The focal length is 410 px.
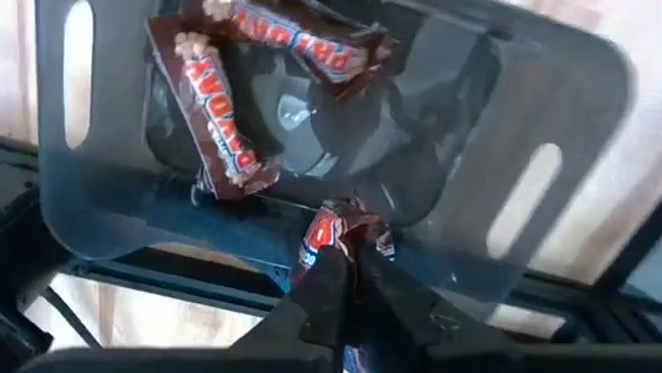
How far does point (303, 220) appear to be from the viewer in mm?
235

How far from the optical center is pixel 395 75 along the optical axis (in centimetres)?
21.3

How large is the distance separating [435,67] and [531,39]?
5.0 centimetres

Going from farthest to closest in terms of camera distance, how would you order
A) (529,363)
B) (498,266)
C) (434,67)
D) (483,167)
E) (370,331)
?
(498,266) → (483,167) → (434,67) → (370,331) → (529,363)

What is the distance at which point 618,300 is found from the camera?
0.290 m

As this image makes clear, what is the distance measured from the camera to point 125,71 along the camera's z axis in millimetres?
193

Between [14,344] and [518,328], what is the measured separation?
1.009 feet

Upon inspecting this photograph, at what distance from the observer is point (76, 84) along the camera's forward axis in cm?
21.1

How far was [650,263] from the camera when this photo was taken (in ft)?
0.923

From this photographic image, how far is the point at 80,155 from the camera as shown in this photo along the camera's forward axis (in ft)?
0.544

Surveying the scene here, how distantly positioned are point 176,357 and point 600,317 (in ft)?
1.056

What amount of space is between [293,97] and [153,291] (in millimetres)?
158

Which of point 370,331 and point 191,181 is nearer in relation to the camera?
point 370,331

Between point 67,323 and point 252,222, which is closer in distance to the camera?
point 252,222

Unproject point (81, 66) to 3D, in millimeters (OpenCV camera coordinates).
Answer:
(-132, -63, 207)

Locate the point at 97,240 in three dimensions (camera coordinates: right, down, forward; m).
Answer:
(-0.104, 0.024, 0.174)

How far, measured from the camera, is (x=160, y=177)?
228 mm

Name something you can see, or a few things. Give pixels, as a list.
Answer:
- candy (335,228)
